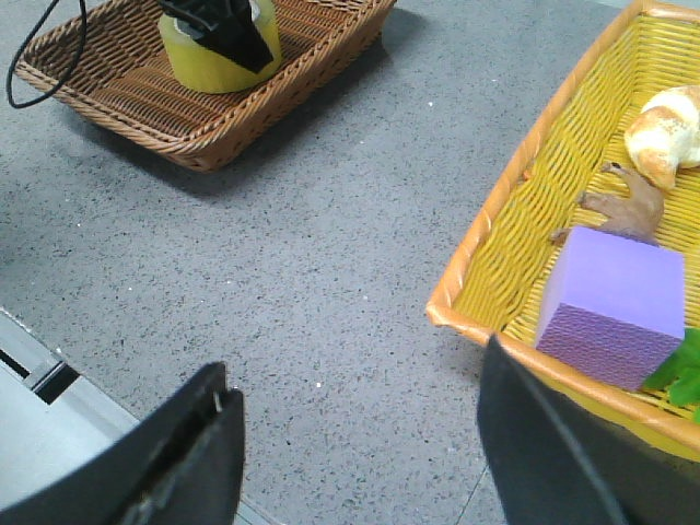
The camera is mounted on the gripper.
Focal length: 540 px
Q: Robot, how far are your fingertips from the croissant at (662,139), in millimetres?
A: About 382 mm.
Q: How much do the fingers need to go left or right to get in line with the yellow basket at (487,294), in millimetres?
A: Right: 80 mm.
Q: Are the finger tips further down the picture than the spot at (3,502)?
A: Nope.
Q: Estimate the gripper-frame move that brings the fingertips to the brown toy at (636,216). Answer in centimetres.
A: Right: 18.7 cm; down: 3.5 cm; forward: 24.9 cm.
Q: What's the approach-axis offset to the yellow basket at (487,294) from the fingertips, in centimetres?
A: About 19.6 cm.
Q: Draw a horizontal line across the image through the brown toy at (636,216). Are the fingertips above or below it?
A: Below.
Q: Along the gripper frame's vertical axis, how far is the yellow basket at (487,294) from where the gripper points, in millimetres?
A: Down: 68 mm.
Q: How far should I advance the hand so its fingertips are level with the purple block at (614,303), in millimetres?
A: About 156 mm.
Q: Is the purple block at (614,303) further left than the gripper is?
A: Nope.
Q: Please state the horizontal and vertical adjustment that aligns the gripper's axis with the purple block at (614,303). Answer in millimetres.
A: Right: 134 mm; down: 53 mm.
